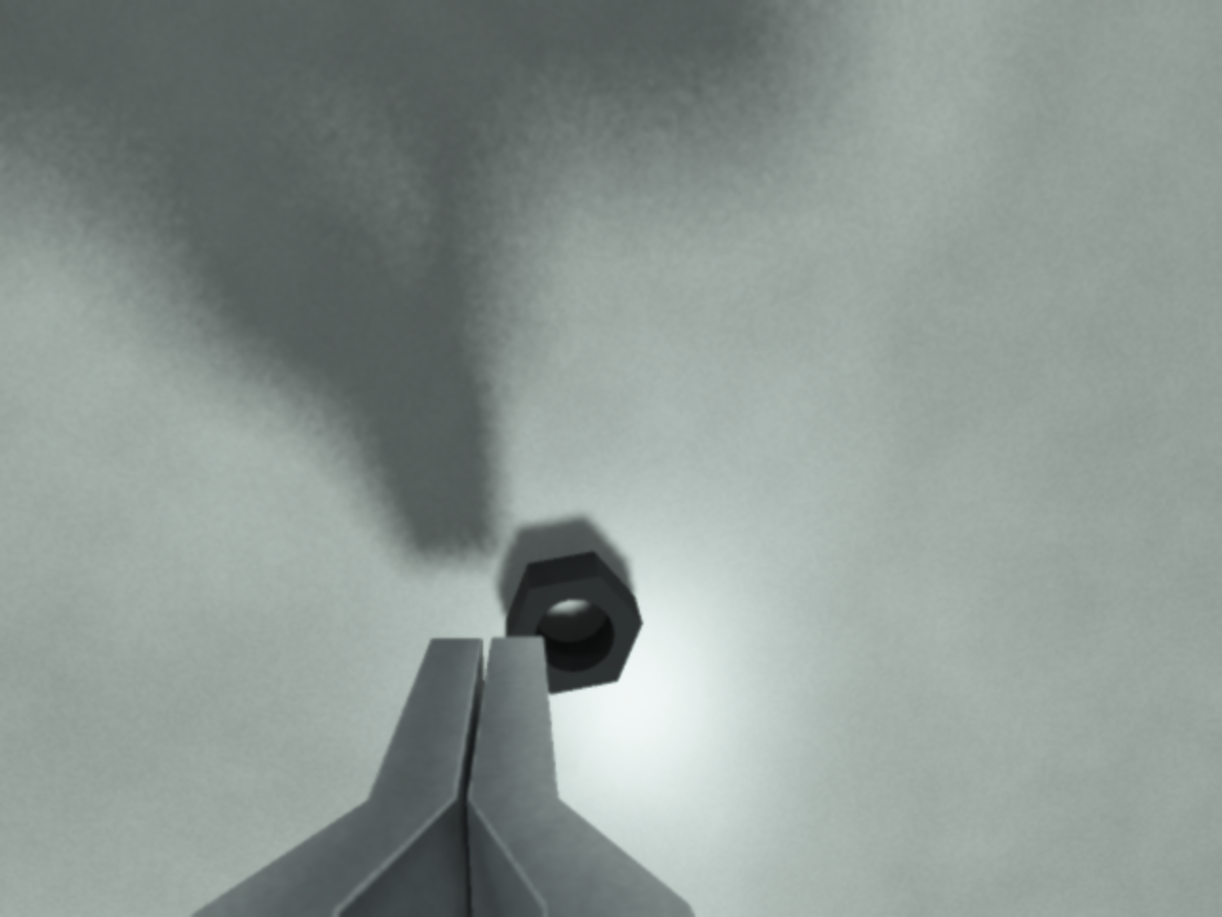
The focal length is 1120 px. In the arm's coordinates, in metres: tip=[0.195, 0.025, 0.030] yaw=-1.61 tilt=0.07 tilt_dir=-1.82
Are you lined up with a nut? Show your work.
Nut: at (592, 650)
Spot straight below the gripper: (489, 609)
Offset right in the picture ≈ 0.014 m
Offset up in the picture ≈ -0.004 m
Picture right, in the arm's axes = (cos(yaw), sin(yaw)) = (cos(-1.61), sin(-1.61)) = (-0.039, -0.999)
Picture up, in the arm's axes = (-sin(yaw), cos(yaw)) = (0.999, -0.039)
Move = offset right × picture right + offset up × picture up = 0.014 × (-0.039, -0.999) + (-0.004) × (0.999, -0.039) = (-0.005, -0.014) m
Target = tip + move = (0.195, 0.025) + (-0.005, -0.014) = (0.190, 0.011) m
Length of the move = √((-0.005)² + (-0.014)²) = 0.015 m
Lined up (within 0.02 m)? 0.015 < 0.02, so yes
